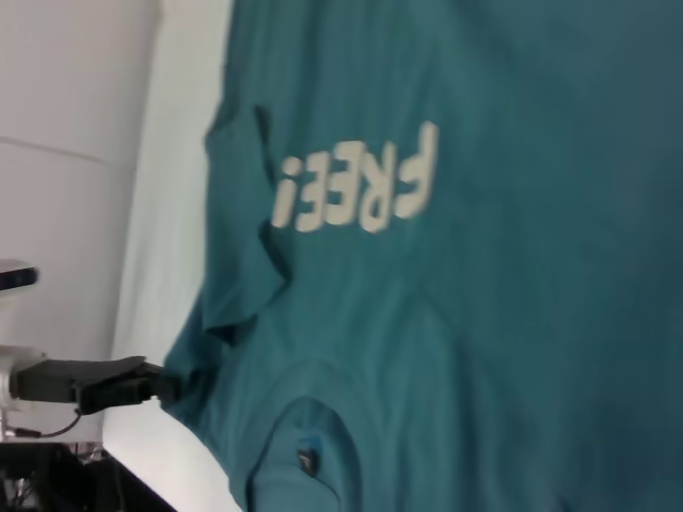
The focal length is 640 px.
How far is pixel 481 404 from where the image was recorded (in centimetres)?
28.3

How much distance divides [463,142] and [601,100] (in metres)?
0.077

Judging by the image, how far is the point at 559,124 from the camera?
0.880 feet

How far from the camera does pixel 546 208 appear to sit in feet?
0.878

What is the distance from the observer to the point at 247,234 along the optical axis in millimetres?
515

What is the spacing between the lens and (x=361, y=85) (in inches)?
16.21

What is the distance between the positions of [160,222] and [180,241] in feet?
0.304

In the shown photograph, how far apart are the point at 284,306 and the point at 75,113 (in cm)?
62.6

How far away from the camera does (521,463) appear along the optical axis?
0.854 feet

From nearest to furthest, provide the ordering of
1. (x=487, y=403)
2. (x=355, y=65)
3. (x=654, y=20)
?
(x=654, y=20), (x=487, y=403), (x=355, y=65)

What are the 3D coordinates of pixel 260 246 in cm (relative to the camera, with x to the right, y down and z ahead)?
(-6.5, -0.9, 48.4)

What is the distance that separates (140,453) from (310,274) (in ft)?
1.340

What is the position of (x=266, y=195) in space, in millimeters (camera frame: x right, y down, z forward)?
(-64, -50, 505)

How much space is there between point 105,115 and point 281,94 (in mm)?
534

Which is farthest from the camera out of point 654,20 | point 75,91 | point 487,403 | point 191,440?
point 75,91

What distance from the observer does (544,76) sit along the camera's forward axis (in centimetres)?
27.8

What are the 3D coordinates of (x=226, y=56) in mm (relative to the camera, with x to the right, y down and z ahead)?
(-114, -192, 614)

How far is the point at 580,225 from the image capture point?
0.253 m

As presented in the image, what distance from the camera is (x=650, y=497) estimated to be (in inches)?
8.45

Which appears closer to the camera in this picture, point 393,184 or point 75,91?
point 393,184

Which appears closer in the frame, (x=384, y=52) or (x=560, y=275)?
(x=560, y=275)

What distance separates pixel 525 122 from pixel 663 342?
11.4cm

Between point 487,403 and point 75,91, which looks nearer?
point 487,403
